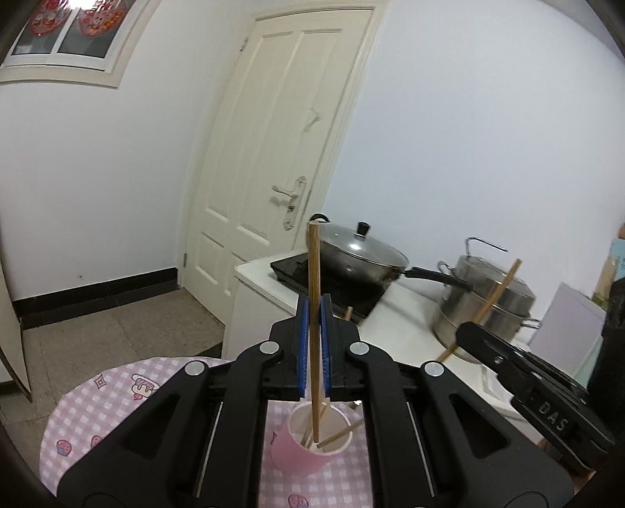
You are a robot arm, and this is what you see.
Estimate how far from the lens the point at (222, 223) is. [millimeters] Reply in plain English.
In camera coordinates, the point at (222, 223) has a depth of 1317 millimetres.

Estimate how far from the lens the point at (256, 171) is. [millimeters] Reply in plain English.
In camera coordinates, the point at (256, 171) has a depth of 1162 millimetres.

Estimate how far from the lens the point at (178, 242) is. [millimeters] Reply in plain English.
In camera coordinates, the point at (178, 242) has a depth of 1546 millimetres.

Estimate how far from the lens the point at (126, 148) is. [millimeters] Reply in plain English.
In camera coordinates, the point at (126, 148) has a depth of 971 millimetres.

